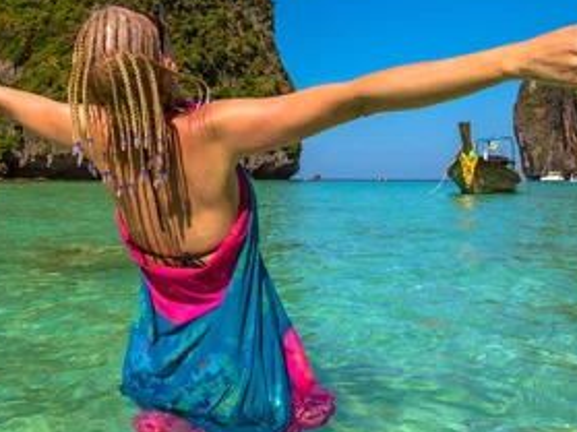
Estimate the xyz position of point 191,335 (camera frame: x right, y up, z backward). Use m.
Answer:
(-0.32, -0.38, -2.14)

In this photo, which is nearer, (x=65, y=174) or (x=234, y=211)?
(x=234, y=211)

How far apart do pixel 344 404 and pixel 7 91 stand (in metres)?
2.07

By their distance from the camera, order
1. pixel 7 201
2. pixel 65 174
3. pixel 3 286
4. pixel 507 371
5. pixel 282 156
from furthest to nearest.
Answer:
pixel 282 156
pixel 65 174
pixel 7 201
pixel 3 286
pixel 507 371

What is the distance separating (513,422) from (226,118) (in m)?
2.01

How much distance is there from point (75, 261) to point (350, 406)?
16.9 feet

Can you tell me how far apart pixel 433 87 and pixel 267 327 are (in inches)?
38.7

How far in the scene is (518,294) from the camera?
610 cm

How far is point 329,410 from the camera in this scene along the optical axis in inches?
103

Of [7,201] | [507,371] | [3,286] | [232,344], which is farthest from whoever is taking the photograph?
[7,201]

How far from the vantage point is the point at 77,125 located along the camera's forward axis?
2016 millimetres

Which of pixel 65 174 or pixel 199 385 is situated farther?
pixel 65 174

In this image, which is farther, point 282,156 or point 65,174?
point 282,156

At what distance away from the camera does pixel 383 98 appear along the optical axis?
5.51 feet

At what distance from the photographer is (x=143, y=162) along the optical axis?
1978mm

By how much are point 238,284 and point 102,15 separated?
0.93m

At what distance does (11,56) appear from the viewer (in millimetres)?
53095

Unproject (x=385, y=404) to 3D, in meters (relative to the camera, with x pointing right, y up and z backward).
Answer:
(0.45, -0.89, -3.26)

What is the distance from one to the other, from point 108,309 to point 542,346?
310 centimetres

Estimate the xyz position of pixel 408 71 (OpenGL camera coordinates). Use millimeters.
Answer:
(297, 366, -1690)

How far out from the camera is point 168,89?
1.98 metres

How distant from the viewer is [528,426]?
2978 millimetres

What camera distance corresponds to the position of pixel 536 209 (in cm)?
1919
